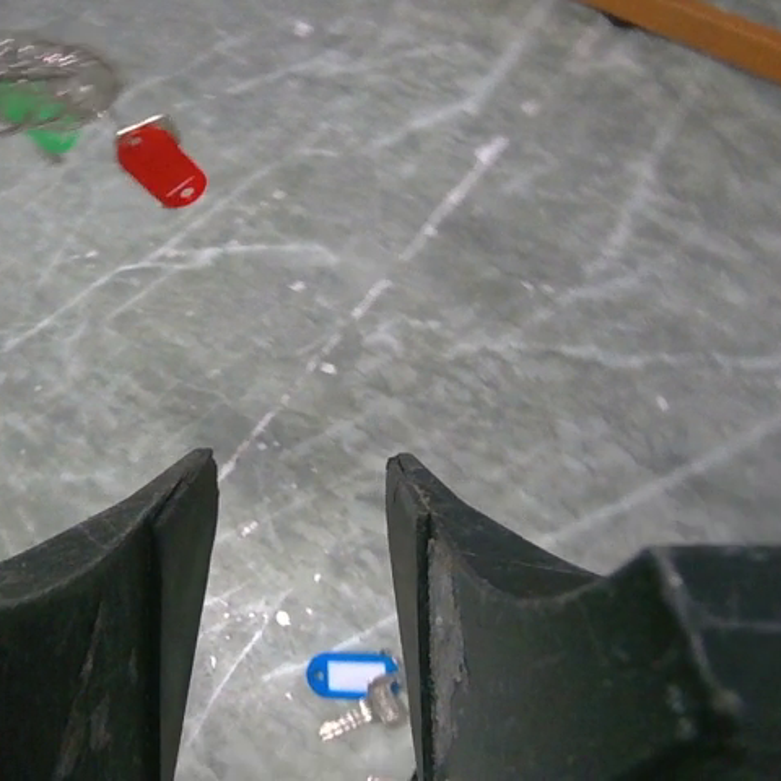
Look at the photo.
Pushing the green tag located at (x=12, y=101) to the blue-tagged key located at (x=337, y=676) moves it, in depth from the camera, farther
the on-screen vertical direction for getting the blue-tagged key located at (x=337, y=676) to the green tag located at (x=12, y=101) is up
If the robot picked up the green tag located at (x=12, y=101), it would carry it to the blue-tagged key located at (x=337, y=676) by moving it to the right in the frame.
